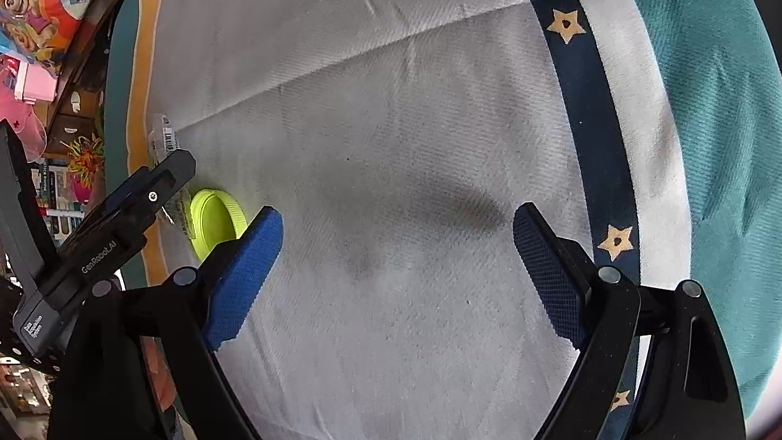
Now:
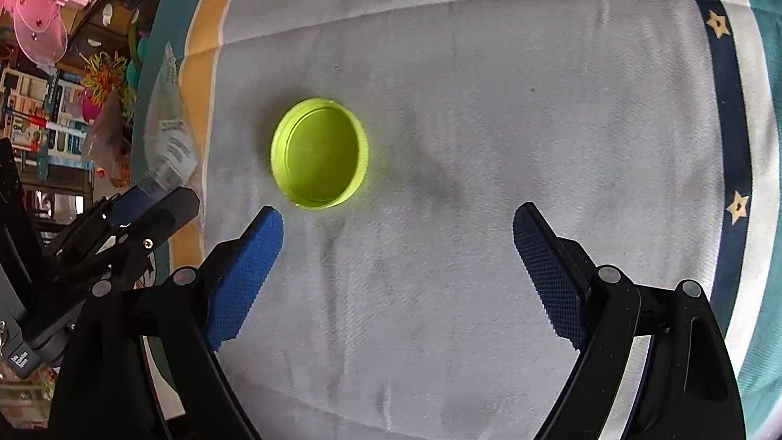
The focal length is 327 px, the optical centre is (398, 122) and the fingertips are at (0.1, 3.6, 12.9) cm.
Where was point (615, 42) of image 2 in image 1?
[424, 91]
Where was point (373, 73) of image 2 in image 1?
[239, 159]
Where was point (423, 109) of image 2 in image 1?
[275, 188]
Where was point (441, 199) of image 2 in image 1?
[301, 261]
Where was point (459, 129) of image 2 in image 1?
[301, 203]
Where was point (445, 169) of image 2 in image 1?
[298, 236]
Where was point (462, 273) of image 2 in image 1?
[331, 317]
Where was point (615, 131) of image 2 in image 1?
[431, 187]
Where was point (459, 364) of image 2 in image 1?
[355, 387]
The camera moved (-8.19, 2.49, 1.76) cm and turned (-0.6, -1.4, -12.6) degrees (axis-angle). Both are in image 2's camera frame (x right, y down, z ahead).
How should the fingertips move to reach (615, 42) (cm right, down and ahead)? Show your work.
In image 1: (424, 91)
Lens distortion: too large to triangulate
Depth by eye ≈ 12.3 cm
Right of the camera ≈ 10.0 cm
Down from the camera ≈ -3.7 cm
Offset = (right, down, depth) − fingertips = (10.0, -3.7, 12.3) − (0.1, 3.6, 12.9) = (9.9, -7.3, -0.6) cm
Between the fingers? no
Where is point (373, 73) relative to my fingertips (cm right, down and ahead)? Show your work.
In image 1: (239, 159)
Lens distortion: too large to triangulate
Depth by eye ≈ 16.6 cm
Right of the camera = (x − centre x) × depth / focal length = (373 − 398) × 16.6 / 327 = -1.3 cm
Down from the camera = (y − centre y) × depth / focal length = (73 − 122) × 16.6 / 327 = -2.5 cm
Offset = (right, down, depth) − fingertips = (-1.3, -2.5, 16.6) − (0.1, 3.6, 12.9) = (-1.4, -6.1, 3.7) cm
Between the fingers? no
